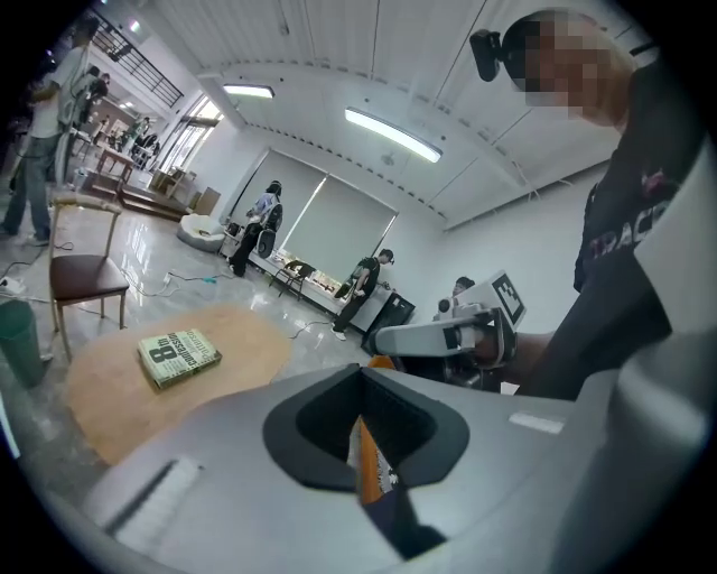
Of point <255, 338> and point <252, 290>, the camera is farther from point <252, 290>.
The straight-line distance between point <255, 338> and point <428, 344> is 3.0 ft.
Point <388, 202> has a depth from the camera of 10.8 ft.
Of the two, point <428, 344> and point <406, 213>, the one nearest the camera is point <428, 344>.
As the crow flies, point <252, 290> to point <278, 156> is 10.8 ft.
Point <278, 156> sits 10.6 ft from the camera.
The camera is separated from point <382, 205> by 11.2 ft.
